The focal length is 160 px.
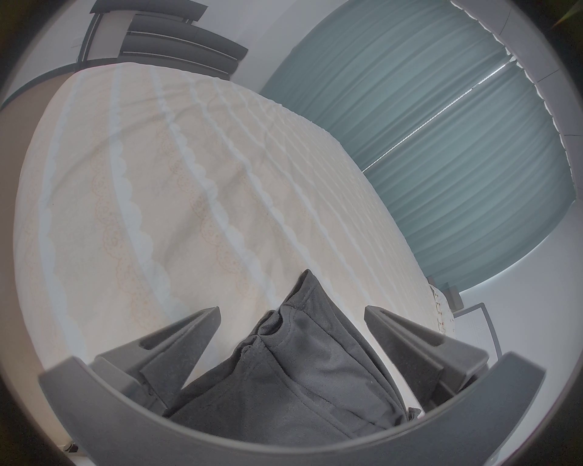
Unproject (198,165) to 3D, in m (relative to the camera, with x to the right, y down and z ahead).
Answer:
(-0.102, -0.075, 0.152)

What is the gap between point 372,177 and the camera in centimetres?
136.0

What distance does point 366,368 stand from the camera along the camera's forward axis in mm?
145

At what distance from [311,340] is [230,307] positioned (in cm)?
8.2

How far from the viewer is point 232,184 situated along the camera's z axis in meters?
0.175

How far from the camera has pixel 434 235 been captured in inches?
46.91

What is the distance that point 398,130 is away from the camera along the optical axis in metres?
1.069

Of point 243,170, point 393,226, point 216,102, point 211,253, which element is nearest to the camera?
point 211,253

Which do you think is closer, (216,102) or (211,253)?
(211,253)

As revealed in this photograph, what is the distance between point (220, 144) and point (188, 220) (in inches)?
5.24

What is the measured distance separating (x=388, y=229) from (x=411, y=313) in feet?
1.328

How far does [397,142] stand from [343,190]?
1235mm

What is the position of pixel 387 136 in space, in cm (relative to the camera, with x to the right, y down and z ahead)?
(88.0, -87.6, 114.2)

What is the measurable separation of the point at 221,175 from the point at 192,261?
0.108 metres

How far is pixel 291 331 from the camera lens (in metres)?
0.126

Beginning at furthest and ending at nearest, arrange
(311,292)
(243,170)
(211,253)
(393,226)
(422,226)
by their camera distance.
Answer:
(422,226), (393,226), (243,170), (311,292), (211,253)

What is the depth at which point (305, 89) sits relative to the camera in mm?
1336

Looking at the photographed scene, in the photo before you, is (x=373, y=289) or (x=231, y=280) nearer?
(x=231, y=280)

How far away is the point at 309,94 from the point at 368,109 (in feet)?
2.138

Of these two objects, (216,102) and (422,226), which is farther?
(422,226)

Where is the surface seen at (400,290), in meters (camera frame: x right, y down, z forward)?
(0.343, 0.178, 0.413)

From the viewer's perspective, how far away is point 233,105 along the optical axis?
0.275 metres

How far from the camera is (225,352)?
93mm
